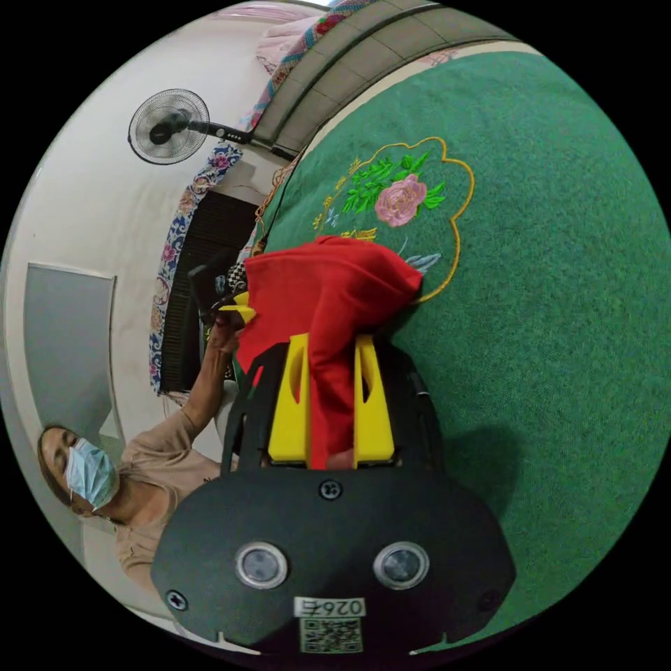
[request] Which sits closer to the camera, the spot at pixel (371, 462) or the spot at pixel (465, 372), in this frame?
[reply] The spot at pixel (371, 462)
[request] Distance from the spot at pixel (456, 453) to the spot at pixel (501, 389)?
[reply] 47mm
[request] I'd like to know which is nearer the camera: the spot at pixel (191, 194) or the spot at pixel (489, 217).
[reply] The spot at pixel (489, 217)
[request] distance from camera to the spot at pixel (456, 453)?
[reply] 94mm
[request] Range to the spot at pixel (501, 389)?
[reply] 82mm
